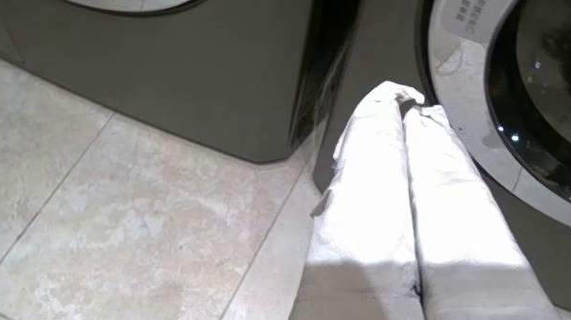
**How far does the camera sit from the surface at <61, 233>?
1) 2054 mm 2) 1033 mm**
2

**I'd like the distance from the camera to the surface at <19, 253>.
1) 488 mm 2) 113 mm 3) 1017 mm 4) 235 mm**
3

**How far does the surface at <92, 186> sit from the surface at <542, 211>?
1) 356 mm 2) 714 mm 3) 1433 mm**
2

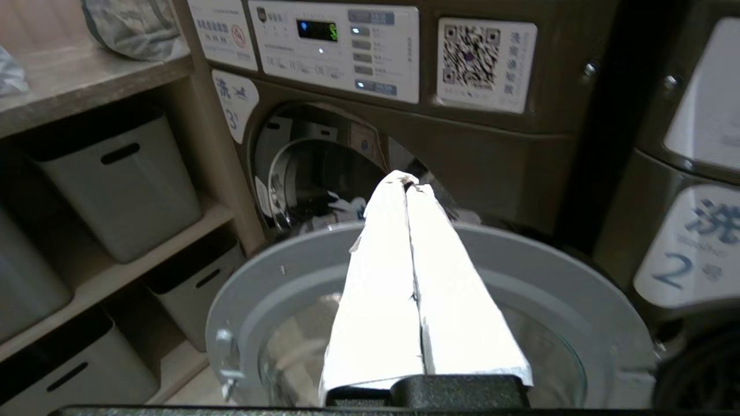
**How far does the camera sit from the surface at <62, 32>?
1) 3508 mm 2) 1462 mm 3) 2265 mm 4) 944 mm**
4

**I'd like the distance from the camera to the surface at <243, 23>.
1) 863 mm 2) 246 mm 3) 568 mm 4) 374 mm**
3

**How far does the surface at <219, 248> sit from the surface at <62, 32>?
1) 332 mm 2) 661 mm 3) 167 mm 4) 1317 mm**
2

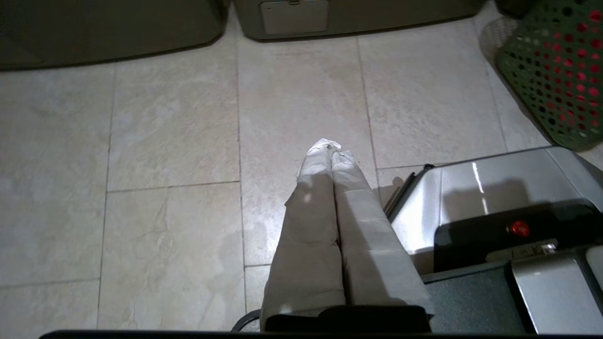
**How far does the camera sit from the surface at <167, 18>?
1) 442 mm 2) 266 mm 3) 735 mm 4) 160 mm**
3

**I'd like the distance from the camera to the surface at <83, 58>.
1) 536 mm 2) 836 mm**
2

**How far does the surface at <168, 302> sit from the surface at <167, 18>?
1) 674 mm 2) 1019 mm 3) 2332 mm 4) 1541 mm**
1

